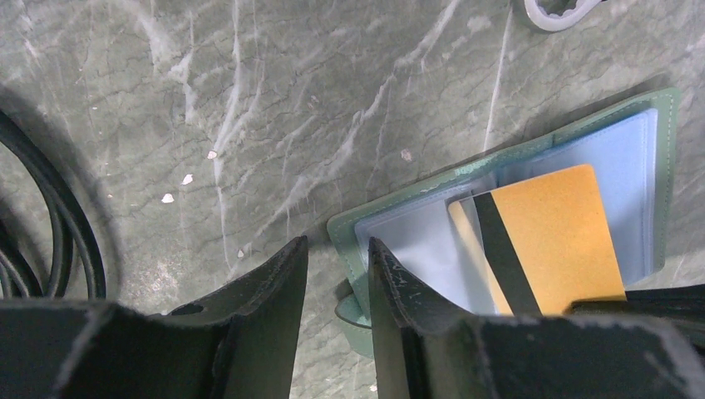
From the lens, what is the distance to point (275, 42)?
0.121 m

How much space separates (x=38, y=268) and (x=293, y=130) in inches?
4.33

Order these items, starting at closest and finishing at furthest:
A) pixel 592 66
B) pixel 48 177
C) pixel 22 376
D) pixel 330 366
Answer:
1. pixel 22 376
2. pixel 48 177
3. pixel 592 66
4. pixel 330 366

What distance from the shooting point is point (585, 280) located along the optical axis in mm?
157

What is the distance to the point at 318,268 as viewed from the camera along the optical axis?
0.159 meters

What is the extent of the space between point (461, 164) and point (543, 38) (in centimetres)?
5.6

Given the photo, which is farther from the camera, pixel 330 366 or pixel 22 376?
pixel 330 366

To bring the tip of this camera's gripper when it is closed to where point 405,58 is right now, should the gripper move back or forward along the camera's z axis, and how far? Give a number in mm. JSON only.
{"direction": "back", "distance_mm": 18}

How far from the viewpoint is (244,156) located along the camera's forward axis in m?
0.134

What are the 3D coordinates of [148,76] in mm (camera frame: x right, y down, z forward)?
(-67, -41, 118)

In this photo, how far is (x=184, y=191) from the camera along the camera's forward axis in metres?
0.135

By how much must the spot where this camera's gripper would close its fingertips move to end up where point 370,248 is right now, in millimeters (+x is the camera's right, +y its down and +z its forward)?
(13, 0, -13)

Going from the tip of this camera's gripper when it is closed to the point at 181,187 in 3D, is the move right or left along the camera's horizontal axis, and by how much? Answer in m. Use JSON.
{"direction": "left", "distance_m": 0.058}

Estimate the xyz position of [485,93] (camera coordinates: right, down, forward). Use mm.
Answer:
(53, -43, 142)

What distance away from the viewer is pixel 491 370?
3.1 centimetres

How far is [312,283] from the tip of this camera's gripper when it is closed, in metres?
0.025

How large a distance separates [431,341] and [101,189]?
0.437ft

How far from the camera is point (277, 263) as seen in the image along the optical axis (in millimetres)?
109

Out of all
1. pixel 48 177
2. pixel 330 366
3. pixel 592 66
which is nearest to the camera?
pixel 48 177

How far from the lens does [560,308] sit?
0.550 ft

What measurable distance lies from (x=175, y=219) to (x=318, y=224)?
0.056m

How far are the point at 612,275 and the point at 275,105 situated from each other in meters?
0.156

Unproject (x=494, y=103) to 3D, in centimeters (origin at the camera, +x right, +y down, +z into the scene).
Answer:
(5.7, -4.0, 14.4)

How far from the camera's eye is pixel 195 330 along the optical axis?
0.044 m

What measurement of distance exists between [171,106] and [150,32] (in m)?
0.024

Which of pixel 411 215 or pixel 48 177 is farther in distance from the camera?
pixel 411 215

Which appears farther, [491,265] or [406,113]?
[491,265]
